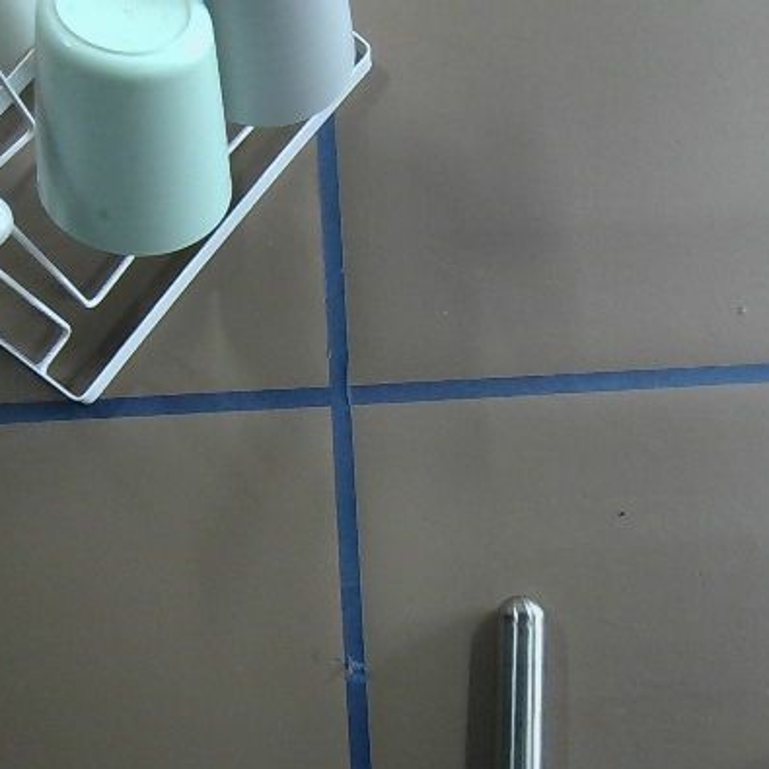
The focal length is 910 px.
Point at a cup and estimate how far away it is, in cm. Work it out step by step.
Pixel: (135, 180)
Edges: (37, 127), (224, 127)
Apparent size = 224 − 37 = 187 px
True size ≈ 6.5 cm
Distance = focal length × true size / apparent size = 910 × 6.5 / 187 = 31.6 cm
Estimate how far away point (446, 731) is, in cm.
43.6
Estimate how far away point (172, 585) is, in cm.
43.5
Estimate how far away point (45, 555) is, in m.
0.43
